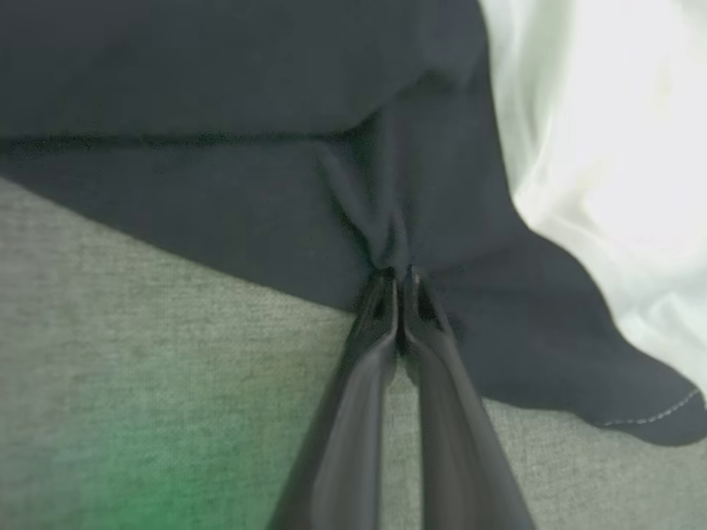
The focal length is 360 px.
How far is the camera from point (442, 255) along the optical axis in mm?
107

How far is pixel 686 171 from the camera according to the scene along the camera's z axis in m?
0.13

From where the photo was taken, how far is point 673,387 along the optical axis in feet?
0.43

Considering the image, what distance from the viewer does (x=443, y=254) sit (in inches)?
4.22

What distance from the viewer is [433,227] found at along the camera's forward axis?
0.11m

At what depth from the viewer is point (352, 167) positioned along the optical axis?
4.26 inches

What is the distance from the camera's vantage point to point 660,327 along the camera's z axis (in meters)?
0.14
